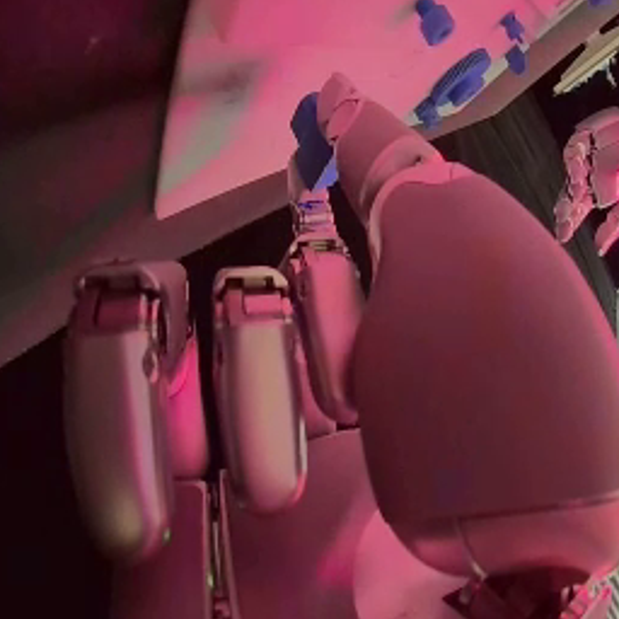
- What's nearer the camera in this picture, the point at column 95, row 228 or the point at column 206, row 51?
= point at column 206, row 51
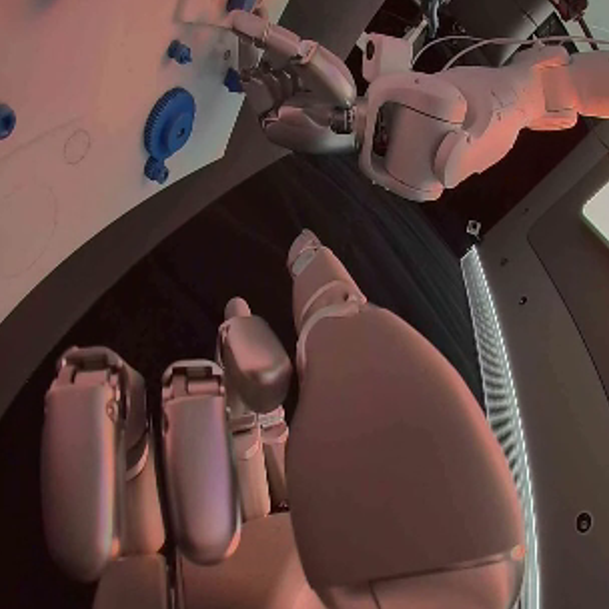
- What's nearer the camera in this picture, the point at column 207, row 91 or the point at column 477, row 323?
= point at column 207, row 91
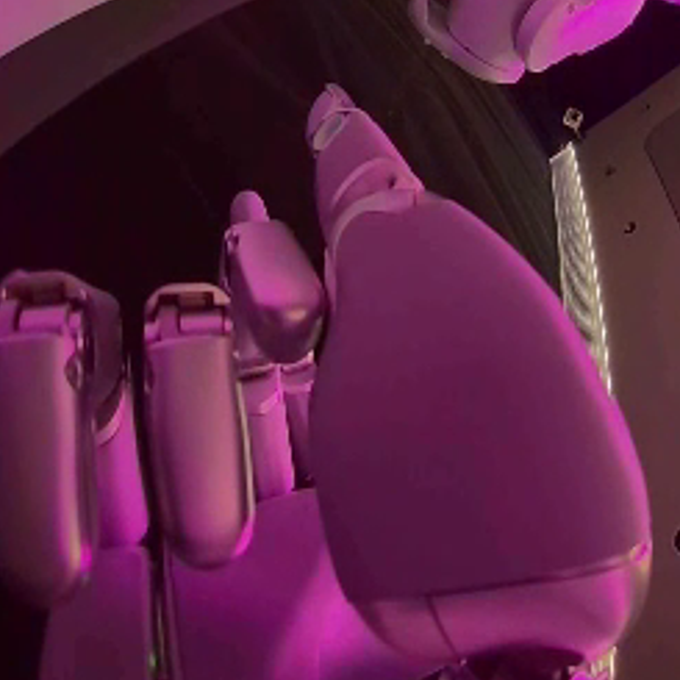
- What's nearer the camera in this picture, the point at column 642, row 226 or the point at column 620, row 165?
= point at column 642, row 226
